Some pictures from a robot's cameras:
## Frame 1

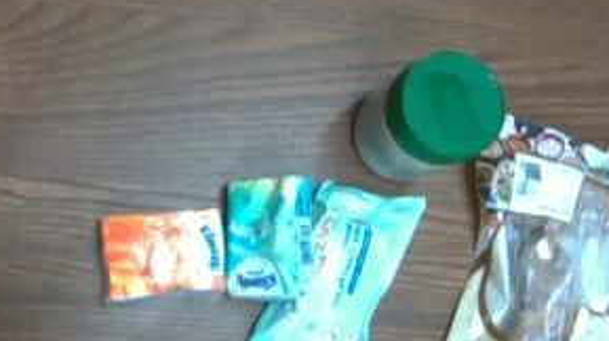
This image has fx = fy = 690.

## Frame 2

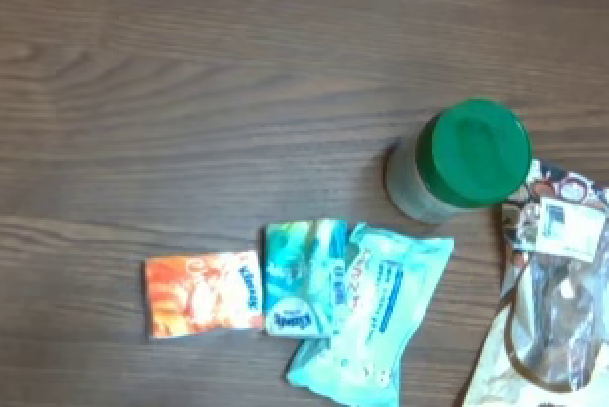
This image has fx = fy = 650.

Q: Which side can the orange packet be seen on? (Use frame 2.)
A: left
